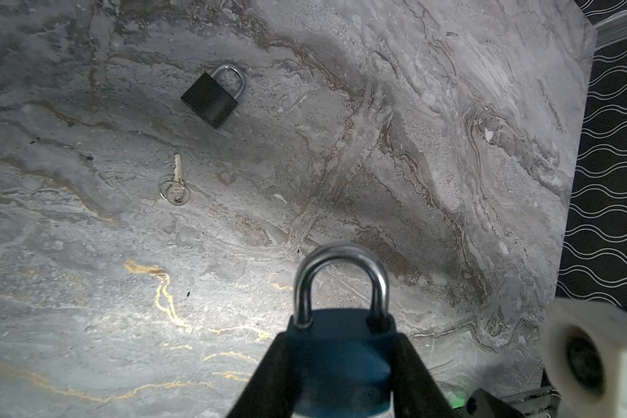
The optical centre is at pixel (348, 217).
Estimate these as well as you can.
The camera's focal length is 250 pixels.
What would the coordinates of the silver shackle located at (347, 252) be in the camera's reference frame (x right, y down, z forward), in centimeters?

(0.1, 1.4, 7.7)

